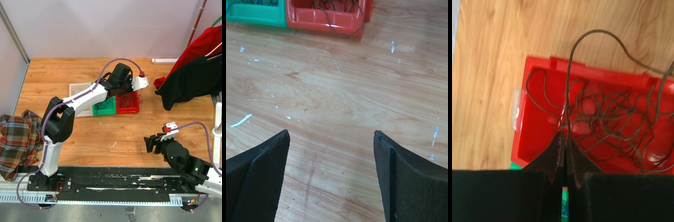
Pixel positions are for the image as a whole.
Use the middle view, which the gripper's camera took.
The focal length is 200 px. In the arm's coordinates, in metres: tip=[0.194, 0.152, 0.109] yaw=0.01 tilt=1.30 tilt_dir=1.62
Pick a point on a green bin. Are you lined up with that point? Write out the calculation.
Green bin: pixel (254, 14)
Spot straight below the gripper: (347, 161)
Gap right in the image ≈ -0.142 m
Gap up in the image ≈ 0.226 m
Image right, in the arm's axes = (cos(yaw), sin(yaw)) = (cos(0.01), sin(0.01)) = (1.000, 0.010)
Image up, in the arm's axes = (-sin(yaw), cos(yaw)) = (-0.010, 1.000)
Move = gap right * image right + gap up * image up = -0.142 * (1.000, 0.010) + 0.226 * (-0.010, 1.000) = (-0.144, 0.225) m
Target = tip + move = (0.194, 0.152) + (-0.144, 0.225) = (0.050, 0.377) m
Length of the move = sqrt((-0.144)^2 + 0.225^2) = 0.267 m
Lined up (within 0.02 m)? 0.267 >= 0.02, so no
